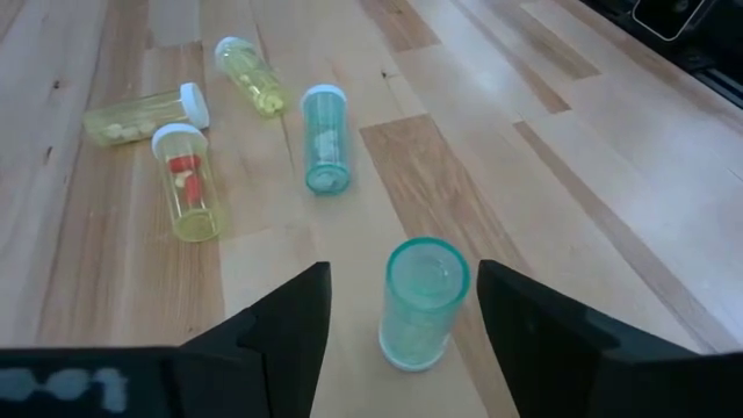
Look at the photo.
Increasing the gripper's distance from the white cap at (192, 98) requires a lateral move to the right.
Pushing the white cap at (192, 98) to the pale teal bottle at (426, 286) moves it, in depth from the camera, closer
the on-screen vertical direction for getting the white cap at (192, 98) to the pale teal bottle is down
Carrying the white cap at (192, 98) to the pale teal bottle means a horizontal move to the right in the frame.
